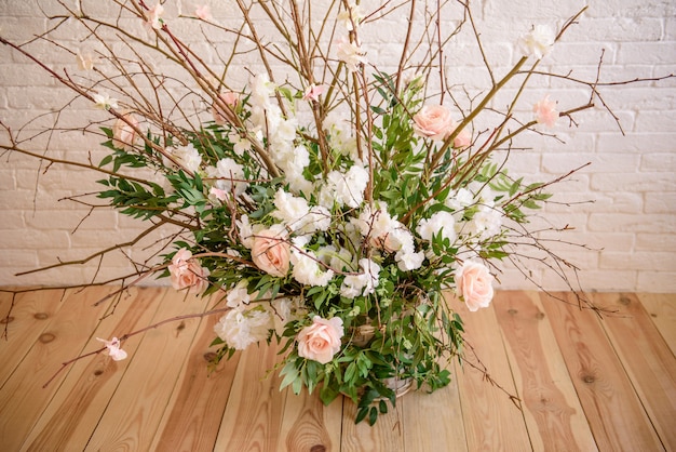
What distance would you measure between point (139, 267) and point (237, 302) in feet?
3.03

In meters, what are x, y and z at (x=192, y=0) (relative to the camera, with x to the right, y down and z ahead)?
(-0.37, -0.57, 1.82)

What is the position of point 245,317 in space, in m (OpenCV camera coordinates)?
(-0.18, 0.18, 1.38)

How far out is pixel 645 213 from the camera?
201 cm

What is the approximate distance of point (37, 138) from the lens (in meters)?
1.99

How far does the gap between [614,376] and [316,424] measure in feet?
2.35

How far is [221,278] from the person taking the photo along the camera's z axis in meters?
1.36

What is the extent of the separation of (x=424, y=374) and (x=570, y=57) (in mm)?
907

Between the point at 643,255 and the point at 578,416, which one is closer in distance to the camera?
the point at 578,416

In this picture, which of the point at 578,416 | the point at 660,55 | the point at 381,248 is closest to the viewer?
the point at 381,248

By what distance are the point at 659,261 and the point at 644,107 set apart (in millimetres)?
461

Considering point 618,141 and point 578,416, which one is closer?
point 578,416

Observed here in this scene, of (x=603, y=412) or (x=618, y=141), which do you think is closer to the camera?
(x=603, y=412)

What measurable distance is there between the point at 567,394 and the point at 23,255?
159 cm

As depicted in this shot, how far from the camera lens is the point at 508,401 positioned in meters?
1.60

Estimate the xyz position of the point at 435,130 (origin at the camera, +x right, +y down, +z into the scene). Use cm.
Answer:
(16, -16, 120)

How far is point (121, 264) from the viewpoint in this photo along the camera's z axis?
2.18 m

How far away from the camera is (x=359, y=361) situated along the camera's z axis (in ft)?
4.60

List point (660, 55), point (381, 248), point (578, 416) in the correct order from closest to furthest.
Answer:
point (381, 248), point (578, 416), point (660, 55)

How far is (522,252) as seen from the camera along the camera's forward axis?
2.07 metres

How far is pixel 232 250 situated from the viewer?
1.35 metres

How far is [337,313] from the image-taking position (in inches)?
53.4

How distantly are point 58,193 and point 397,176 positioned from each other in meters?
1.17
